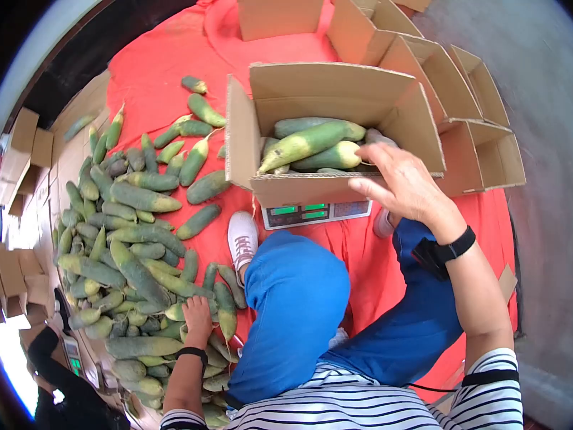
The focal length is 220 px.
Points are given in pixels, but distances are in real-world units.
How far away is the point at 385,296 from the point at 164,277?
0.670 m

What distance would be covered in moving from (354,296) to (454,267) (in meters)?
0.467

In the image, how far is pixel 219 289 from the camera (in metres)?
0.631

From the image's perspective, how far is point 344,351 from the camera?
0.385m

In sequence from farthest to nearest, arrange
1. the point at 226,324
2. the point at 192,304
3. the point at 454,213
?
1. the point at 226,324
2. the point at 192,304
3. the point at 454,213

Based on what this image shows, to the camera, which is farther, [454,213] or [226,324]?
[226,324]

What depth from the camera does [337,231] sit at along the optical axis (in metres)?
0.665

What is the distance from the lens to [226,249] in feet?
2.202

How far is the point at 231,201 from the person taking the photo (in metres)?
0.676

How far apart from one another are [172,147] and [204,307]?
1.727 ft

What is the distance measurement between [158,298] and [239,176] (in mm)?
448

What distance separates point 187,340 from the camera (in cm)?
41.9

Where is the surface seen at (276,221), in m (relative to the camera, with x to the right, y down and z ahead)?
(-0.029, 0.020, 0.640)

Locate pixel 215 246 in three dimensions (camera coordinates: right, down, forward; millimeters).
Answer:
(-230, 99, 676)

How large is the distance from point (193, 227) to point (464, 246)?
0.663 meters

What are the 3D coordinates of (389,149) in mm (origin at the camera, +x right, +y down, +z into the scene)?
(135, -88, 260)

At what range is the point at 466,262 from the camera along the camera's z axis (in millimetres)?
201

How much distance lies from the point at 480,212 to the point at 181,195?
1156 mm

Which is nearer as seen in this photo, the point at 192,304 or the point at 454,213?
the point at 454,213

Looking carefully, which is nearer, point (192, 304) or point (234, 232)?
point (192, 304)

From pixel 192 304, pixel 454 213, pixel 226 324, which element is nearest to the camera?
pixel 454 213

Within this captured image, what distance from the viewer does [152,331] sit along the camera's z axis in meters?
0.564

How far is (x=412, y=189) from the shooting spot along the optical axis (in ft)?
0.768
